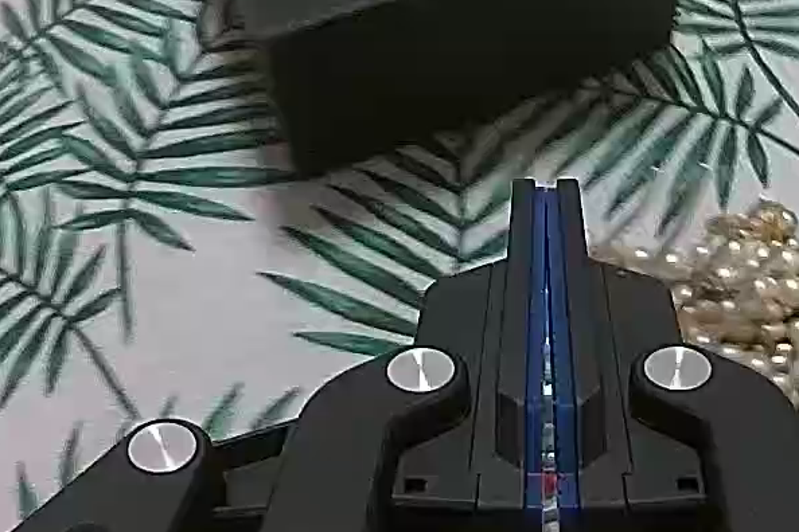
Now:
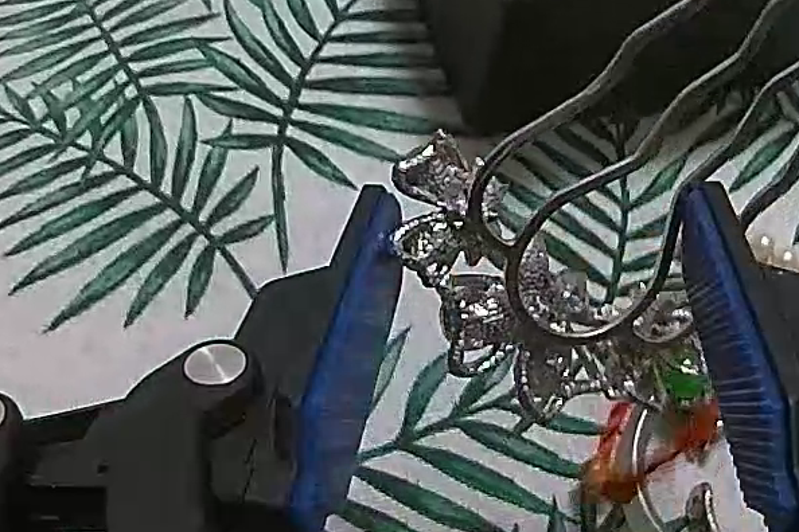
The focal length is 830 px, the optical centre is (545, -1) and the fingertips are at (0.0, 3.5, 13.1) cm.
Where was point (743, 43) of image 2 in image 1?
[569, 27]
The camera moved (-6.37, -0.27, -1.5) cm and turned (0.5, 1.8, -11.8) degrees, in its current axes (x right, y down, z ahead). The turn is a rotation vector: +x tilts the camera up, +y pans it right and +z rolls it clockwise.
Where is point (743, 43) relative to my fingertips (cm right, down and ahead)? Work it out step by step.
Same point in image 1: (569, 27)
Lens distortion: small
Corrected for the turn = (569, 27) rotated by (-0.5, -1.8, 11.8) degrees = (536, 36)
Disparity in x = 536 - 743 = -207 px
Pixels from centre = 536 - 545 = -9 px
Depth = (focal length × move right - pixels from centre × move ahead) / disparity = (830 × (-6.37) - (-9) × (-1.5)) / (-207) = (-5287.1 - 13.5) / (-207) = -5300.6 / (-207) = 25.6 cm
Right of the camera = (x - centre x) × depth / focal length = (743 - 545) × 25.6 / 830 = 6.1 cm
Down from the camera = (y - centre y) × depth / focal length = (43 - (-1)) × 25.6 / 830 = 1.4 cm
Offset = (right, down, depth) - fingertips = (6.1, 1.4, 25.6) - (0.0, 3.5, 13.1) = (6.1, -2.1, 12.5) cm
Between the fingers? no
